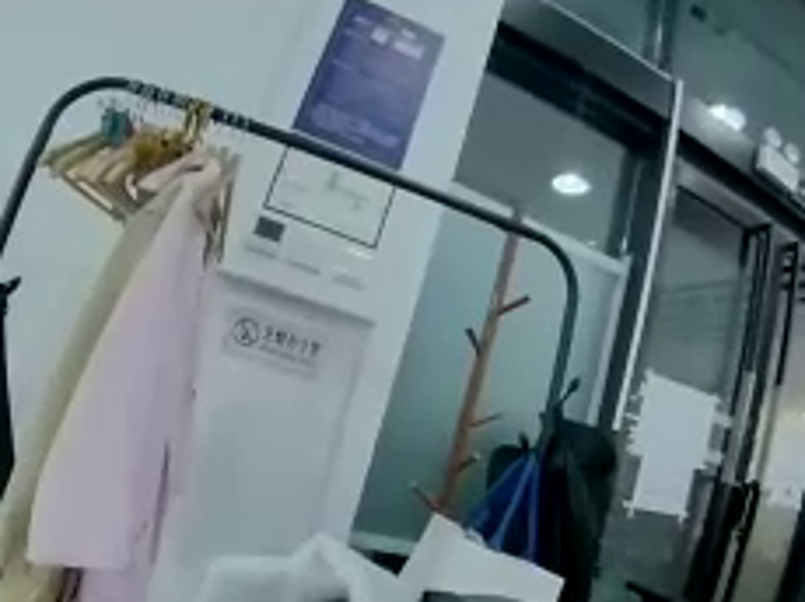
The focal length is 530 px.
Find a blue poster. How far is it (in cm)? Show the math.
Pixel: (369, 89)
Edge pixels: (319, 59), (422, 103)
Size in pixels = sqrt((422 - 319)^2 + (103 - 59)^2) = 112 px
Actual size ≈ 29.5 cm
Distance = focal length * actual size / size in pixels = 530 * 29.5 / 112 = 139.6 cm
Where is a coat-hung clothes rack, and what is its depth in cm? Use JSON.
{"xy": [540, 236], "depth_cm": 102.4}
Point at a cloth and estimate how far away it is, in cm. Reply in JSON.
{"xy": [113, 474], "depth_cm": 54.5}
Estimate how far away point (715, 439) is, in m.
2.15
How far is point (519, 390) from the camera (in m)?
1.86
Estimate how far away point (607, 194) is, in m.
2.08
